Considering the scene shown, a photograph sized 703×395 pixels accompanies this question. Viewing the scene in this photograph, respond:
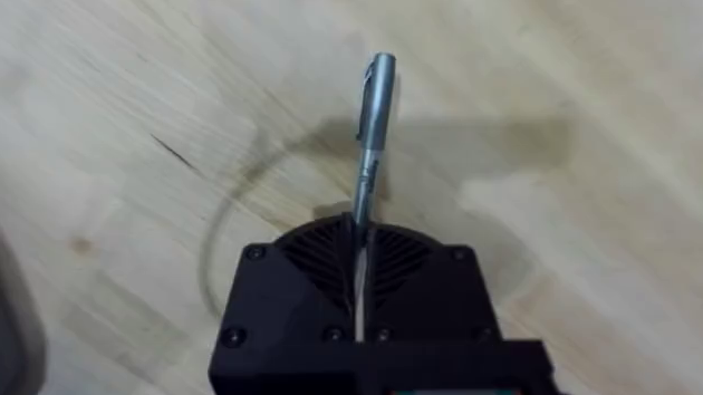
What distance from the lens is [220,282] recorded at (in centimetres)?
26.8

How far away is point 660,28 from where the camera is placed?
0.25 m

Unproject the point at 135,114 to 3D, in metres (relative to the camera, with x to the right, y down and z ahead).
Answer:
(-0.132, -0.051, 0.250)

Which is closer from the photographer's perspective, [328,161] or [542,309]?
[328,161]

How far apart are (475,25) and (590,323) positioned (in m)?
0.22

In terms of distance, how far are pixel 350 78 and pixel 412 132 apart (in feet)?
0.17

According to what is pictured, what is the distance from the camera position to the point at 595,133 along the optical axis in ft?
0.86

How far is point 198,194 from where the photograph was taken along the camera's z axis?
0.26 meters

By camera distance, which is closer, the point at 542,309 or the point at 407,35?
the point at 407,35

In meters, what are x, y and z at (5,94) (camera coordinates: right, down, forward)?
(-0.208, -0.062, 0.246)

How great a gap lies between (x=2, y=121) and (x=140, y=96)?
84 millimetres

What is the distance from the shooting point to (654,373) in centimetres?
29.0

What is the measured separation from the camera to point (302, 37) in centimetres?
24.6

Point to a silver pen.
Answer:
(373, 121)

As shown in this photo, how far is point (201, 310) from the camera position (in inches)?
10.64

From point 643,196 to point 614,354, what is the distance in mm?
113

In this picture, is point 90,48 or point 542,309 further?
point 542,309

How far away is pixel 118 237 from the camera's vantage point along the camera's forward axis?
26.1cm
